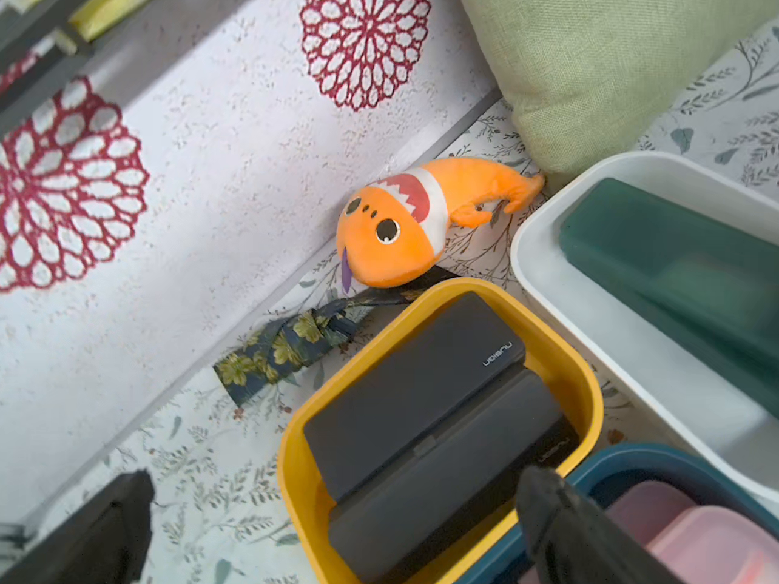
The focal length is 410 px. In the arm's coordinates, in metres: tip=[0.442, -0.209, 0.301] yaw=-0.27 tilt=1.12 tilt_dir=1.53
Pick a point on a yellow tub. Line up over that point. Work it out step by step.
Yellow tub: pixel (297, 489)
Spot straight below the gripper: (494, 536)
Gap right in the picture: about -0.155 m
Gap up in the picture: about 0.035 m
Picture right, in the arm's axes = (cos(yaw), sin(yaw)) = (cos(-0.27), sin(-0.27)) = (0.964, -0.267)
Picture up, in the arm's axes = (-sin(yaw), cos(yaw)) = (0.267, 0.964)
Move = gap right * picture right + gap up * picture up = -0.155 * (0.964, -0.267) + 0.035 * (0.267, 0.964) = (-0.140, 0.075) m
Goal = tip + move = (0.442, -0.209) + (-0.140, 0.075) = (0.302, -0.134) m
Distance to move = sqrt((-0.140)^2 + 0.075^2) = 0.159 m
Lined up already (within 0.02 m)? 0.159 >= 0.02, so no
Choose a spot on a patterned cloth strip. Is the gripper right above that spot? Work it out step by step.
Patterned cloth strip: pixel (297, 337)
Spot straight below the gripper: (494, 536)
Gap right in the picture: about -0.172 m
Gap up in the picture: about 0.172 m
Picture right, in the arm's axes = (cos(yaw), sin(yaw)) = (cos(-0.27), sin(-0.27)) = (0.964, -0.267)
Picture up, in the arm's axes = (-sin(yaw), cos(yaw)) = (0.267, 0.964)
Move = gap right * picture right + gap up * picture up = -0.172 * (0.964, -0.267) + 0.172 * (0.267, 0.964) = (-0.120, 0.212) m
Goal = tip + move = (0.442, -0.209) + (-0.120, 0.212) = (0.322, 0.003) m
Distance to move = sqrt((-0.120)^2 + 0.212^2) = 0.244 m
Lined up (within 0.02 m)? 0.244 >= 0.02, so no
